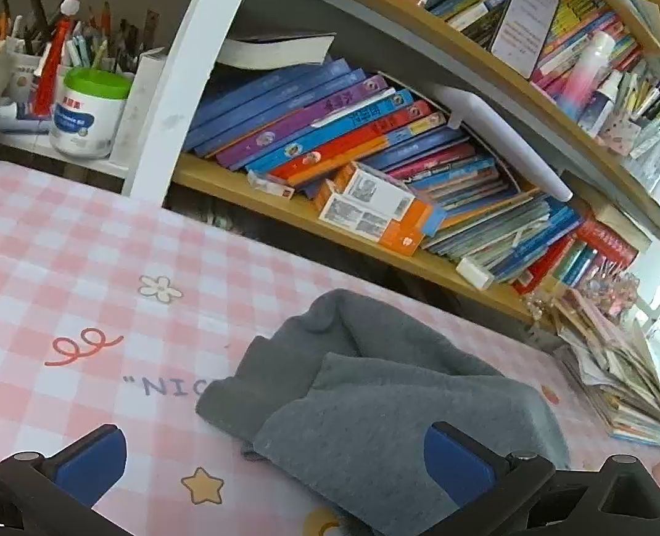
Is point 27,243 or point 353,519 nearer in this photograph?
point 353,519

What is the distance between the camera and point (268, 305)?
1.406ft

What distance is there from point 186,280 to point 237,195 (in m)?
0.160

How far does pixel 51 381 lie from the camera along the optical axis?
0.772ft

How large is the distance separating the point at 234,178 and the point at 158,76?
15.8 cm

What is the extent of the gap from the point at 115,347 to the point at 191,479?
0.111 meters

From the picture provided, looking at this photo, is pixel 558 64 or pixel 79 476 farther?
pixel 558 64

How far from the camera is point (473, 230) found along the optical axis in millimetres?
683

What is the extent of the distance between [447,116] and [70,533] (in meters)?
0.624

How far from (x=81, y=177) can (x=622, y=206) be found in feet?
2.904

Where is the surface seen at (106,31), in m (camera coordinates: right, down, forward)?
(-0.303, -0.348, 0.538)

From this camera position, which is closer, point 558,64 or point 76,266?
point 76,266

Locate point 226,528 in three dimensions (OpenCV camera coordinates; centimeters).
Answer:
(-5.4, 14.1, 21.7)

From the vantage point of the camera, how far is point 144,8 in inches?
23.22

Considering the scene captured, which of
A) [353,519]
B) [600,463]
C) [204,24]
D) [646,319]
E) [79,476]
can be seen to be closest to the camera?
[79,476]

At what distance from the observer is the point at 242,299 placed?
1.359ft

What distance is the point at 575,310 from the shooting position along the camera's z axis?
0.735 meters

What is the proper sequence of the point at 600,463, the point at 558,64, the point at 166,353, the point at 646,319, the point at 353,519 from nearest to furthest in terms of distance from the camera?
the point at 353,519 → the point at 166,353 → the point at 600,463 → the point at 558,64 → the point at 646,319

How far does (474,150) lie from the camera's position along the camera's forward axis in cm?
61.6

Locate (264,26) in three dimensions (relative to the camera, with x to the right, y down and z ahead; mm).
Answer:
(-90, -379, 643)

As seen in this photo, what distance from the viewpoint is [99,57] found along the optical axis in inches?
19.86

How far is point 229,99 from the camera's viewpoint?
528mm

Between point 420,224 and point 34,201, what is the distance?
0.459 meters
